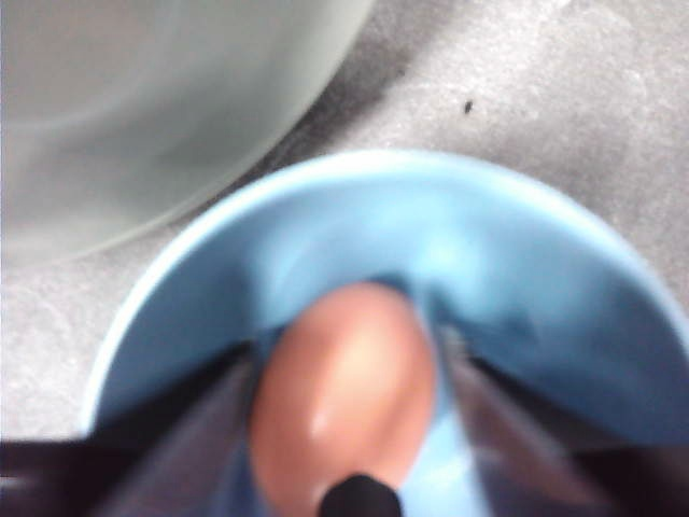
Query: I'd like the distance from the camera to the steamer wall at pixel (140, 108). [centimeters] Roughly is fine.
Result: 15
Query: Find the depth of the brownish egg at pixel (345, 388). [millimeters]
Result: 104
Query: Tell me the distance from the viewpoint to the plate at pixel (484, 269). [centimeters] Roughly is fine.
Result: 12
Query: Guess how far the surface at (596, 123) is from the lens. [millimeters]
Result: 147
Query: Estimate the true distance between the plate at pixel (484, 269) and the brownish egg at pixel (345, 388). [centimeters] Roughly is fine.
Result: 5
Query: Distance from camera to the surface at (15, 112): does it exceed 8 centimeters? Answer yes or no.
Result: yes
